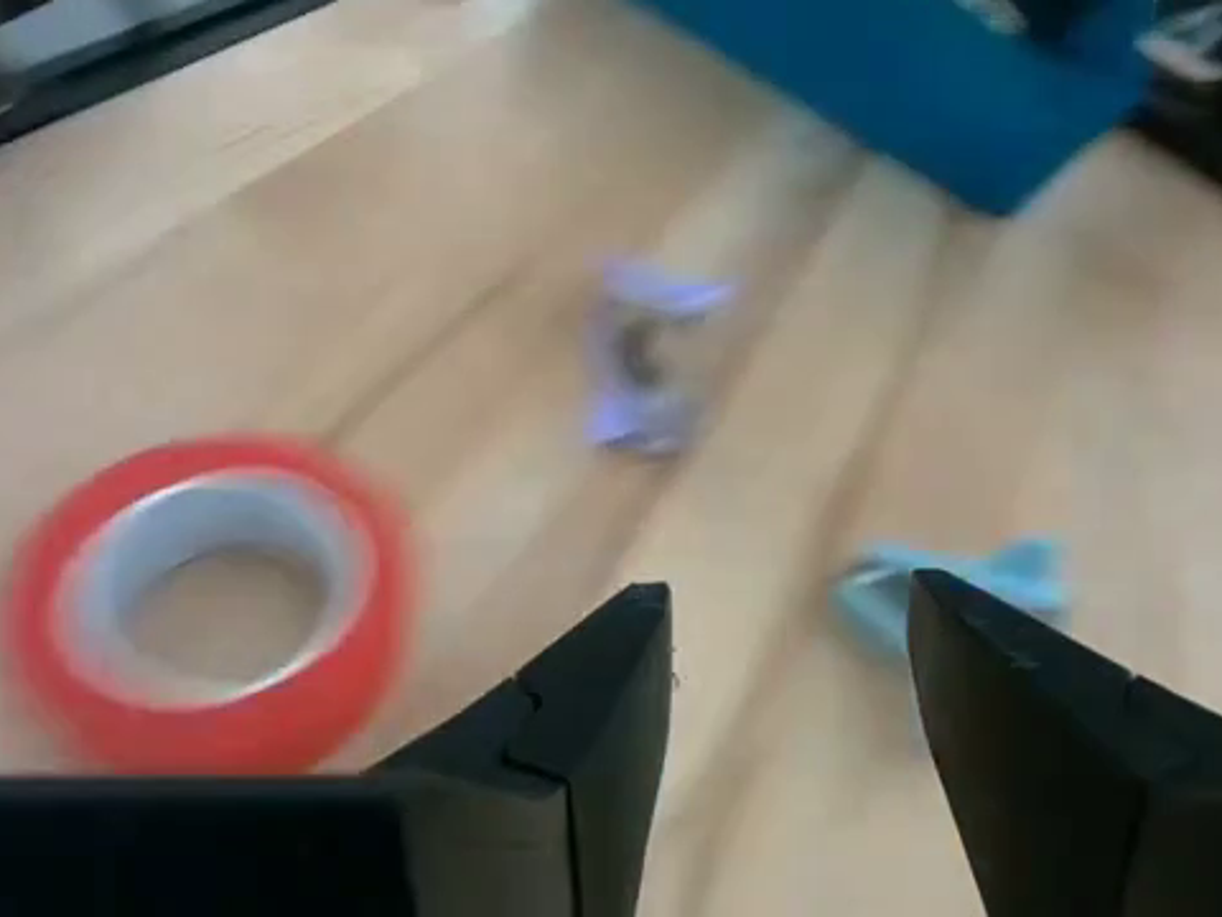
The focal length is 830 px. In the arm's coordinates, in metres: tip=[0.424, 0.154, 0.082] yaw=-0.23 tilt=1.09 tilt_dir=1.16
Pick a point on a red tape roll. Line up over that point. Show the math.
Red tape roll: pixel (266, 729)
Going straight down, the gripper lands at: (625, 799)
Gap right in the image ~ -0.067 m
Gap up in the image ~ -0.003 m
Image right, in the arm's axes = (cos(yaw), sin(yaw)) = (cos(-0.23), sin(-0.23)) = (0.974, -0.228)
Image up, in the arm's axes = (-sin(yaw), cos(yaw)) = (0.228, 0.974)
Move = gap right * image right + gap up * image up = -0.067 * (0.974, -0.228) + (-0.003) * (0.228, 0.974) = (-0.066, 0.012) m
Goal = tip + move = (0.424, 0.154) + (-0.066, 0.012) = (0.358, 0.166) m
Length of the move = sqrt((-0.066)**2 + 0.012**2) = 0.067 m
Lined up before moving (within 0.02 m)? 0.067 >= 0.02, so no
